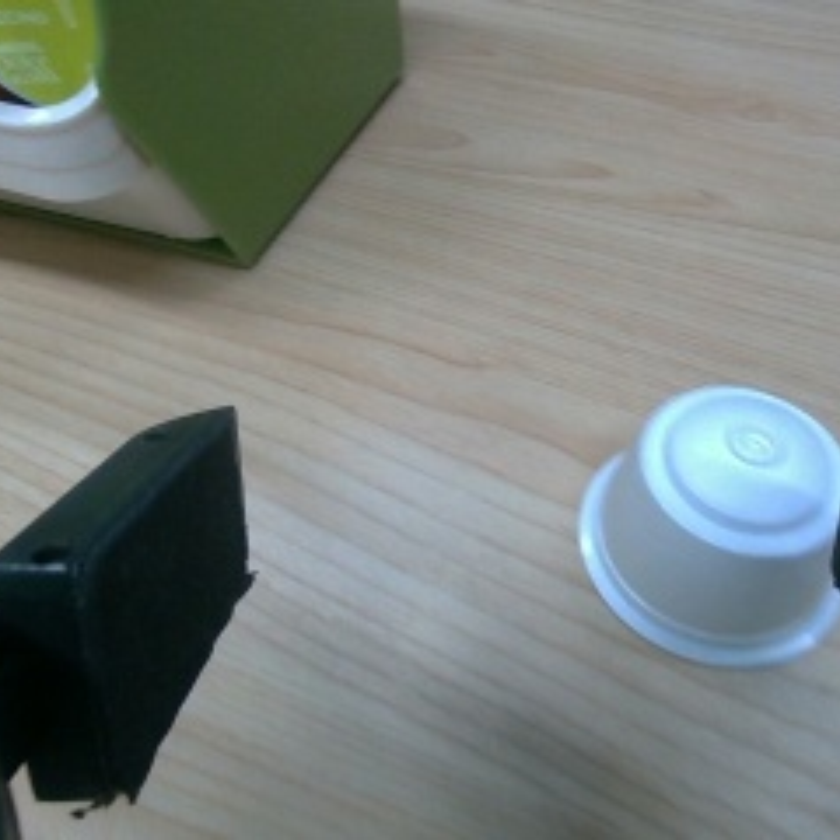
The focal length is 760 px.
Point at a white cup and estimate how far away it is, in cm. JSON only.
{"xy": [708, 516], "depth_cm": 12.9}
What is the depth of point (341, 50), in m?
0.223
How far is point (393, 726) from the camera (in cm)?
13.5
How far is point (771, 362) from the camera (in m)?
0.190
